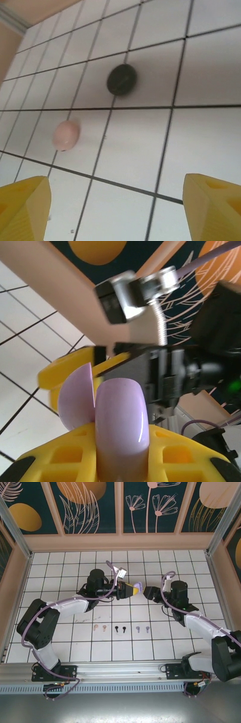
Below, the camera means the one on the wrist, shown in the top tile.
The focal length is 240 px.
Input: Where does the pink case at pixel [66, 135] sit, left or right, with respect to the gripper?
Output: left
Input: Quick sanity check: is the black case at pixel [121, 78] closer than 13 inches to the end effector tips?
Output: Yes.
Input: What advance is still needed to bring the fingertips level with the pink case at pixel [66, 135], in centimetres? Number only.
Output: 23.4
